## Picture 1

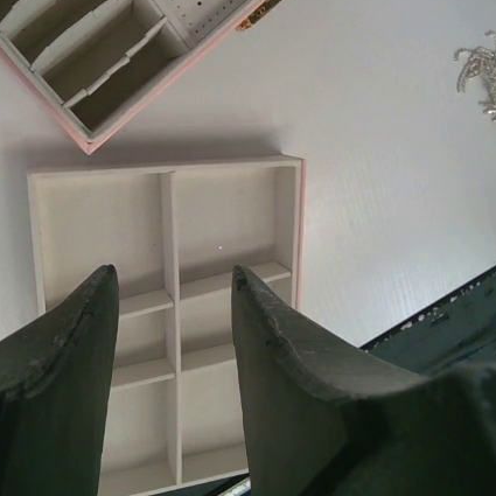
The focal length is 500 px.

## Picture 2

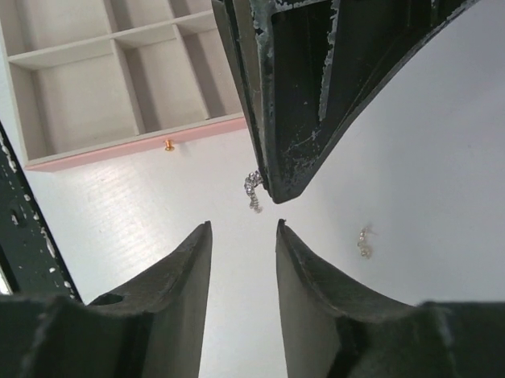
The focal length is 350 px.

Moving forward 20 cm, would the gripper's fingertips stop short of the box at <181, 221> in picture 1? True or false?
false
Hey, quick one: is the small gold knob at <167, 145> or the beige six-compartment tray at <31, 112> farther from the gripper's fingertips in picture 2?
the beige six-compartment tray
